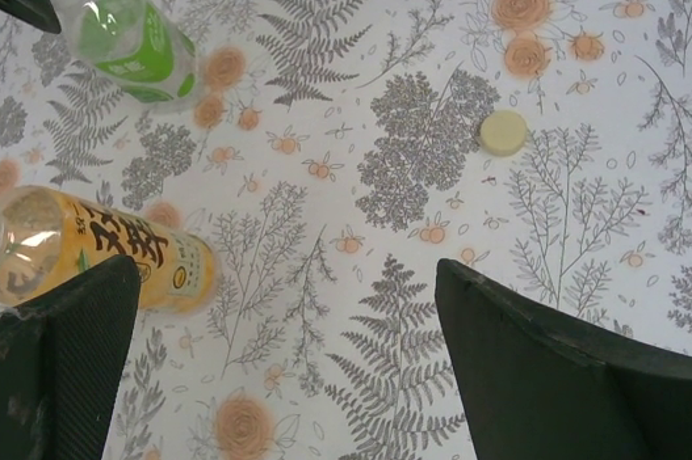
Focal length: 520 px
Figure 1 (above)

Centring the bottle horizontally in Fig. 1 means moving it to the right.
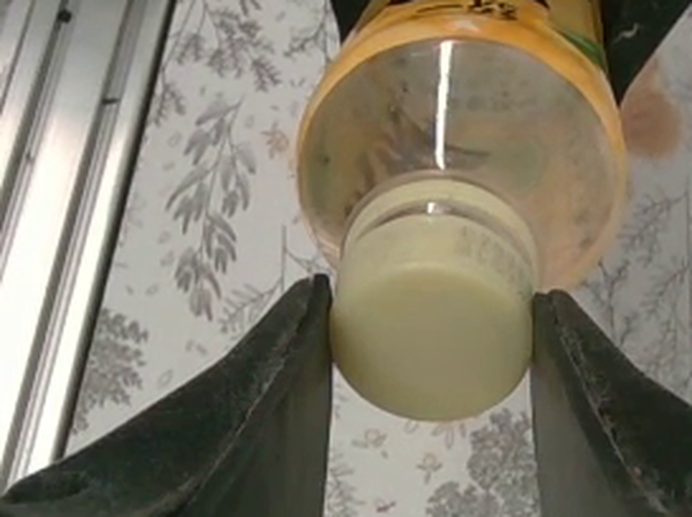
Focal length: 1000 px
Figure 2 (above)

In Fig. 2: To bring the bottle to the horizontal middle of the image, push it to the left.
